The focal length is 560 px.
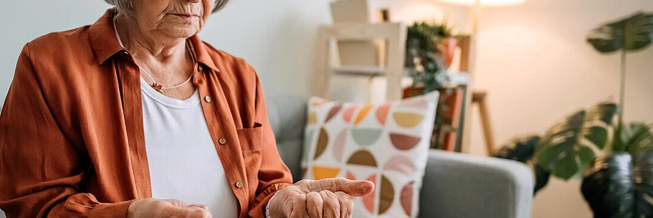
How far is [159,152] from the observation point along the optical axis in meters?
0.98

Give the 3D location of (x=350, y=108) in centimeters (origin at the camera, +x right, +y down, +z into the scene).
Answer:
(7, 0, 175)

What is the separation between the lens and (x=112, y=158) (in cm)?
92

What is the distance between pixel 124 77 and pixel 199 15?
172 mm

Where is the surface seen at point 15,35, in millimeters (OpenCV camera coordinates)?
(-749, -178, 1344)

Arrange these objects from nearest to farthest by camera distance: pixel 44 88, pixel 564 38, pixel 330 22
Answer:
1. pixel 44 88
2. pixel 330 22
3. pixel 564 38

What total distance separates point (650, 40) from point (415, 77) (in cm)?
111

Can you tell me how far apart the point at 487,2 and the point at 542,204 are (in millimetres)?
1088

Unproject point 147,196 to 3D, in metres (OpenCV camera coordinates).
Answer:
(-0.30, 0.15, 0.95)

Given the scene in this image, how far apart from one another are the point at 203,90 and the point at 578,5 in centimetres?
234

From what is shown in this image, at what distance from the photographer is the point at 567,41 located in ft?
9.32

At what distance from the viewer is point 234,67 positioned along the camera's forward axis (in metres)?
1.18

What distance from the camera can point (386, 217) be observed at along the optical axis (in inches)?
61.3

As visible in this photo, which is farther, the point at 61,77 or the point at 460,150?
the point at 460,150

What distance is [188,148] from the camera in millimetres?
1010

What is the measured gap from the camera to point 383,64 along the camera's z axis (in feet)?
7.24

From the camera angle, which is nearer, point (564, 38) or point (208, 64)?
point (208, 64)

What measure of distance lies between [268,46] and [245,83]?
930 millimetres

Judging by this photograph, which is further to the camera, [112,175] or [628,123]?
[628,123]

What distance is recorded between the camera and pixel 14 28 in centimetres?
134

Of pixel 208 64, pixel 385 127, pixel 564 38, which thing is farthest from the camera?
pixel 564 38

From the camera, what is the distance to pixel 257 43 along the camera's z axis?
2023 mm

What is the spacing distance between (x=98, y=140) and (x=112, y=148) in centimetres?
3
